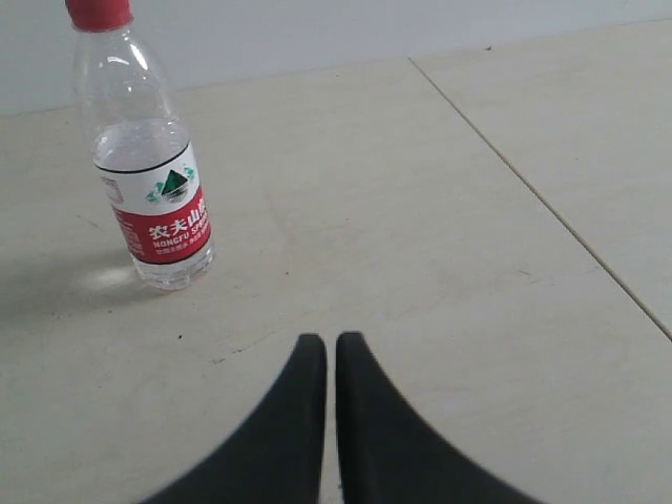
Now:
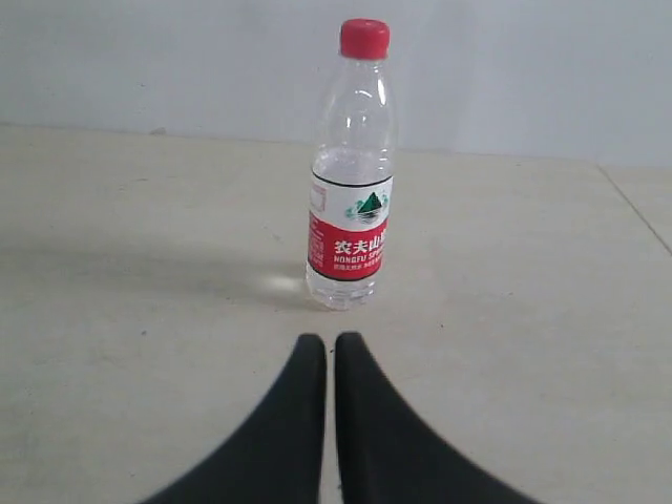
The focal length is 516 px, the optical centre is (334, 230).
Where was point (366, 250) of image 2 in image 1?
[187, 227]
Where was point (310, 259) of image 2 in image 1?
[130, 250]
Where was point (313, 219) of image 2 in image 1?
[116, 211]
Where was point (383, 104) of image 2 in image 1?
[146, 68]
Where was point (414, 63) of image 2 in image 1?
out of view
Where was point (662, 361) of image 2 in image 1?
[483, 247]
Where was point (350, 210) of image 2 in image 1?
[151, 195]
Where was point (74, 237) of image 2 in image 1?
out of view
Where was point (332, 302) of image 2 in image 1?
[170, 285]
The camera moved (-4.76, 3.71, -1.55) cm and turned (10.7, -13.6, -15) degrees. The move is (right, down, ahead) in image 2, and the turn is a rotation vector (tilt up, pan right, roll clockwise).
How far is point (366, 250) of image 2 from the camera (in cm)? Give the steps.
Same point in image 1: (187, 227)
Lens distortion: small
Without the rotation = (187, 227) rotated by (-10.7, 13.6, 15) degrees = (305, 301)
Parallax in x = 305 − 366 = -61 px
Pixels from centre = 305 − 334 = -29 px
Depth = (focal length × move right − pixels from centre × move ahead) ÷ parallax = (516 × (-4.76) − (-29) × (-1.55)) ÷ (-61) = (-2456.16 − 44.95) ÷ (-61) = -2501.11 ÷ (-61) = 41.0 cm
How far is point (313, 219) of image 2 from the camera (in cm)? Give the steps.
Same point in image 1: (116, 211)
Lens distortion: small
Without the rotation = (116, 211) rotated by (-10.7, 13.6, 15) degrees = (247, 268)
Parallax in x = 247 − 313 = -66 px
Pixels from centre = 247 − 334 = -87 px
Depth = (focal length × move right − pixels from centre × move ahead) ÷ parallax = (516 × (-4.76) − (-87) × (-1.55)) ÷ (-66) = (-2456.16 − 134.85) ÷ (-66) = -2591.01 ÷ (-66) = 39.3 cm
